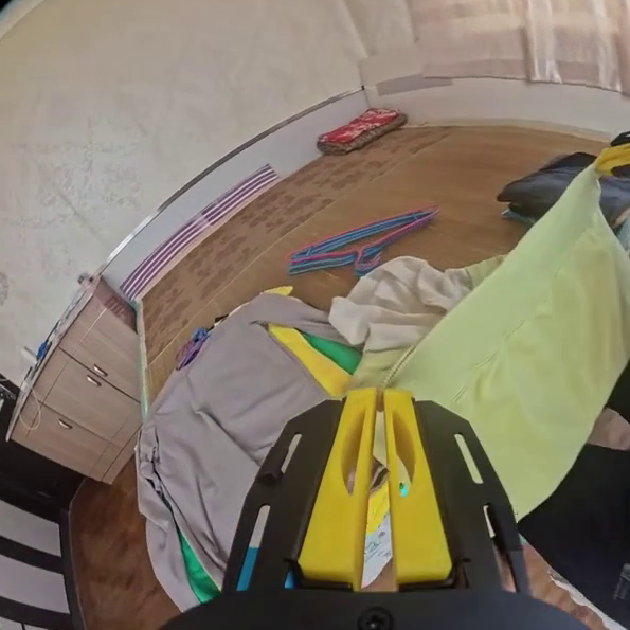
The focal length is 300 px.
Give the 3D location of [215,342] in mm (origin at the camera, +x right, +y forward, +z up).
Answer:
(-314, 932, -75)

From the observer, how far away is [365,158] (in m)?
1.942

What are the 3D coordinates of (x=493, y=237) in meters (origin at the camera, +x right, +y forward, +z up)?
(0.527, 0.807, 0.265)

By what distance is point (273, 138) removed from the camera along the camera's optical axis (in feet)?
7.766

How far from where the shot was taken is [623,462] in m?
0.239

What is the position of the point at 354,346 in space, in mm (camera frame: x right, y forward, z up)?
(94, 713, -75)

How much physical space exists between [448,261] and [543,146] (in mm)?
1096

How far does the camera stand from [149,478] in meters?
0.683

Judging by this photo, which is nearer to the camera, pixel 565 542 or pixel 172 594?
pixel 565 542

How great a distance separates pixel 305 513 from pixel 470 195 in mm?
1263

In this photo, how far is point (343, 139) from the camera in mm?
2249

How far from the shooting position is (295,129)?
7.941 ft

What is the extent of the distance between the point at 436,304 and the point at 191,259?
1.967 meters

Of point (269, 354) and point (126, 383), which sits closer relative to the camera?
point (269, 354)

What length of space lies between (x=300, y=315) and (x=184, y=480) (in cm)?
51.6

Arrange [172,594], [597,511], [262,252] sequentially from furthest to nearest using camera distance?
[262,252] > [172,594] > [597,511]

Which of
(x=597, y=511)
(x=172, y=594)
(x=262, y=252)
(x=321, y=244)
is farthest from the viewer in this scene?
(x=262, y=252)

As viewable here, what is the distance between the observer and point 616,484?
8.54 inches

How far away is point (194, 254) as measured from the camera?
2217 millimetres

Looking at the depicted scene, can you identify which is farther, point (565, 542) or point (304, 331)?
point (304, 331)

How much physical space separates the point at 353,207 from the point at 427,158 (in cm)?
56.7

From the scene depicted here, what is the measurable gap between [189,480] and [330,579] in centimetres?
75.8

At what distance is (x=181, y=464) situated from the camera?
694 mm
